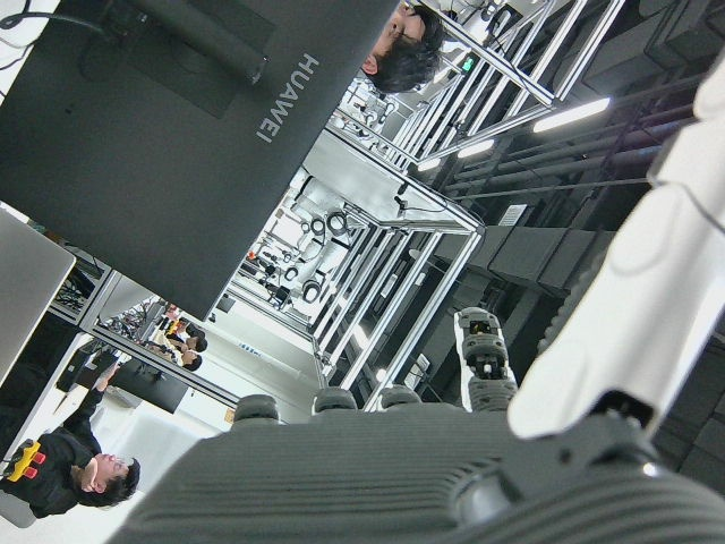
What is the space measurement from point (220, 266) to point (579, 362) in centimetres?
54.8

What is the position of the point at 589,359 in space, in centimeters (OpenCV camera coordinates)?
(3.3, 1.2, 7.8)

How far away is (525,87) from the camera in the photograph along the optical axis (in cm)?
223.3

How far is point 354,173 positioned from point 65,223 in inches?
74.60

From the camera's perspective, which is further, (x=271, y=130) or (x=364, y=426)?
(x=271, y=130)

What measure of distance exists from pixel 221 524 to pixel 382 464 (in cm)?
2.6

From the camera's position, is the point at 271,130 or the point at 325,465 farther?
the point at 271,130

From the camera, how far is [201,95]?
0.574 metres

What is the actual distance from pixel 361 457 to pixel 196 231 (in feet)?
1.769

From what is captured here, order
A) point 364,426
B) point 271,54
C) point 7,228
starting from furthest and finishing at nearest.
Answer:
point 7,228 → point 271,54 → point 364,426

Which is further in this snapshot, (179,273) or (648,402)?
(179,273)

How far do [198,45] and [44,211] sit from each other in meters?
0.261

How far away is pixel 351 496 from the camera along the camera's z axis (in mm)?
78

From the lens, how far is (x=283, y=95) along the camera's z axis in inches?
22.81

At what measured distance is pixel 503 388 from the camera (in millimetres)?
171

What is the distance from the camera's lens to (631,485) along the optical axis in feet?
0.219

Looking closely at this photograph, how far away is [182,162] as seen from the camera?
22.82 inches

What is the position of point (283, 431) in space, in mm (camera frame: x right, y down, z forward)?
(-14, 27, 92)

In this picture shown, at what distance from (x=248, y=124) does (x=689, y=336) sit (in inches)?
22.08

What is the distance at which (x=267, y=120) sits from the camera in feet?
1.903

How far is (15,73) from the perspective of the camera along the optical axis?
711mm

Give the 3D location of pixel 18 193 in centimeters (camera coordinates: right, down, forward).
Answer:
(-38.7, -9.3, 58.7)

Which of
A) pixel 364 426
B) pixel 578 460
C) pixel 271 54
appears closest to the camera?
pixel 578 460
